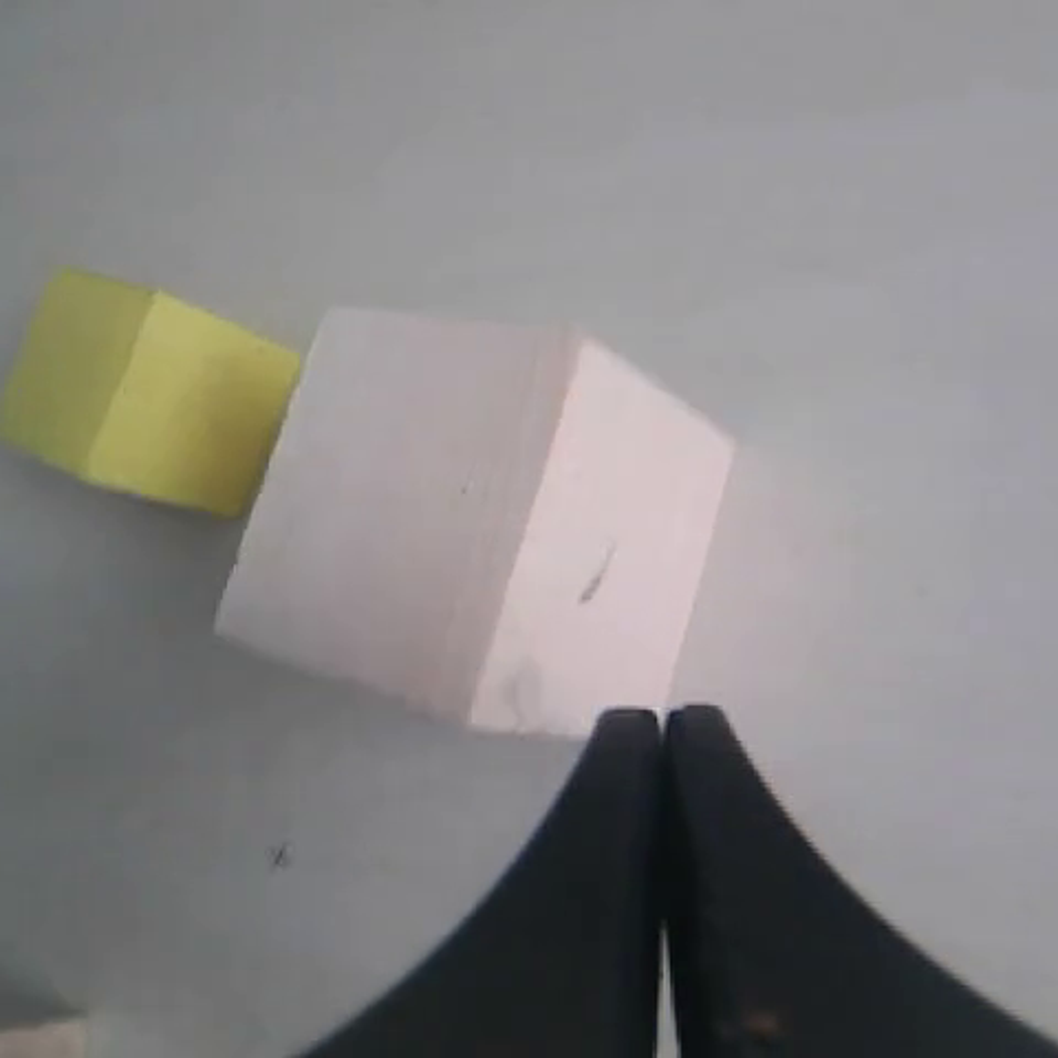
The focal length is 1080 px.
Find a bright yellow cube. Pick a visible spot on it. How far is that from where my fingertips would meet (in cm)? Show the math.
Where the fingertips would meet: at (662, 791), depth ≈ 12.0 cm
Bright yellow cube: at (139, 395), depth ≈ 34.0 cm
Ahead = object depth - fingertip depth = 34.0 - 12.0 = 22.0 cm
Right of the fingertips ≈ -16.0 cm
Down from the fingertips ≈ -6.2 cm
Straight-line distance = √(ahead² + right² + down²) = √(22.0² + (-16.0)² + (-6.2)²) = 27.9 cm
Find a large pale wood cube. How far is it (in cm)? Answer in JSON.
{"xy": [483, 519], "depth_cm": 22.4}
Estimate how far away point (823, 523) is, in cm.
27.3
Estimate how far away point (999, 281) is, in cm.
26.6
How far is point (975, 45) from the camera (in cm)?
28.4
